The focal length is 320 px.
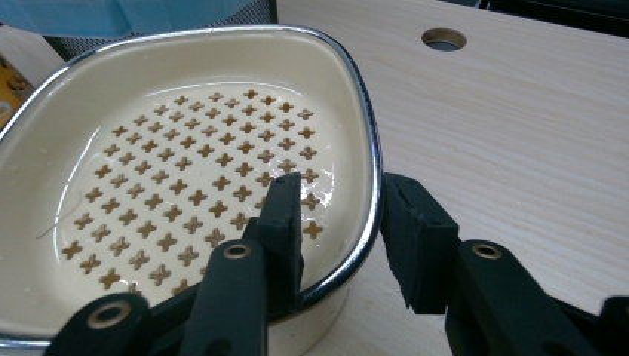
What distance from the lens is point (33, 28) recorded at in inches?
7.79

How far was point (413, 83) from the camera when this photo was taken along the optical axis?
325mm

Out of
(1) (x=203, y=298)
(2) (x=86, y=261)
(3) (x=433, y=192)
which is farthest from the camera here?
(3) (x=433, y=192)

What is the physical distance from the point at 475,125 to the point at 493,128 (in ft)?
0.049

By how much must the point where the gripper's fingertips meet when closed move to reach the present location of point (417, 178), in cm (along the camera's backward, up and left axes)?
(-14.4, 0.6, -7.3)

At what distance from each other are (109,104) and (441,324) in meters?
0.231

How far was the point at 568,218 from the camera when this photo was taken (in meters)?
0.228

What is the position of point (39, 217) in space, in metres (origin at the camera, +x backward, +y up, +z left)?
(-0.138, -0.017, 0.119)

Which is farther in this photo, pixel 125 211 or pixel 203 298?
pixel 125 211

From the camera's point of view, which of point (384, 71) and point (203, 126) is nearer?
point (203, 126)

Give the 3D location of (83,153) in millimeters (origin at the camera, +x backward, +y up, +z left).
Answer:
(-170, 13, 122)

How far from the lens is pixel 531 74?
322mm

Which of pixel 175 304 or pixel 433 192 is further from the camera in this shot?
pixel 433 192

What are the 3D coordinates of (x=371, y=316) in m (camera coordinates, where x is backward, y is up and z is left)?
(-0.197, -0.085, -0.035)

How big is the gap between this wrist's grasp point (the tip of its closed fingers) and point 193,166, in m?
0.087

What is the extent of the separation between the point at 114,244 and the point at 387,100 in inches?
10.16

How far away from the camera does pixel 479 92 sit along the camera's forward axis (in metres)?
0.311

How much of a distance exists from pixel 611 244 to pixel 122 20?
13.60 inches

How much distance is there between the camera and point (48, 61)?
38.9 centimetres

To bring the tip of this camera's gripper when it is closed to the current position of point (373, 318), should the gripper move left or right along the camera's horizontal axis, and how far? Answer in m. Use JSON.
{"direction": "right", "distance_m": 0.027}

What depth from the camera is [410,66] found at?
13.48 inches

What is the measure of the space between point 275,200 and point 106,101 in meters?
0.150

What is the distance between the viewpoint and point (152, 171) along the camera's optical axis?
163mm

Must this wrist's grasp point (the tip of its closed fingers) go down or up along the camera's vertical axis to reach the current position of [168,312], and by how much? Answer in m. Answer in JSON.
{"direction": "down", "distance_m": 0.020}

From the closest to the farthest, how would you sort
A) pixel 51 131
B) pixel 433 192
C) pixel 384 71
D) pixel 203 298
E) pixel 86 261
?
pixel 203 298, pixel 86 261, pixel 51 131, pixel 433 192, pixel 384 71

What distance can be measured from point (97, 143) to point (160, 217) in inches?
2.80

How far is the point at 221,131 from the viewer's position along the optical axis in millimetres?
175
